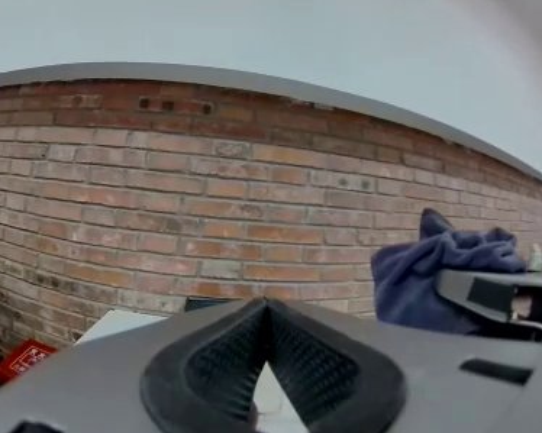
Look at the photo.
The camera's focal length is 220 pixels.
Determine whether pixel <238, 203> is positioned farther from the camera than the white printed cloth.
white printed cloth not visible
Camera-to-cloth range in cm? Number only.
16.4
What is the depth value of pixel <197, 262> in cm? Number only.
60.8
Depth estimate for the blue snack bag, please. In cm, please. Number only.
can't see any blue snack bag
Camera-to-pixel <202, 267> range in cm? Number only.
61.1
